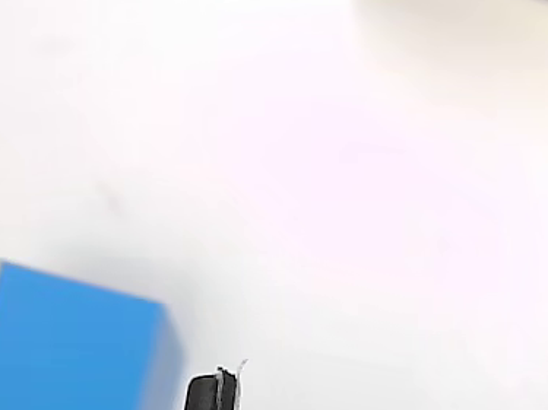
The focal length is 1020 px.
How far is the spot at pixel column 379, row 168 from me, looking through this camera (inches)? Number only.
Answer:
13.2
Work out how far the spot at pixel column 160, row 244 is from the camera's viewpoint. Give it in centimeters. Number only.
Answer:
32.4
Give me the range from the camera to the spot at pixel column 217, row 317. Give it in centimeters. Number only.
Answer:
31.4
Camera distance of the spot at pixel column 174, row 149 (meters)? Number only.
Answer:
0.338
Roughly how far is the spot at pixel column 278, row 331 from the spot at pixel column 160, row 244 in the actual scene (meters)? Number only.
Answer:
0.048
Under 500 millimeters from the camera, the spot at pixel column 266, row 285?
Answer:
Yep
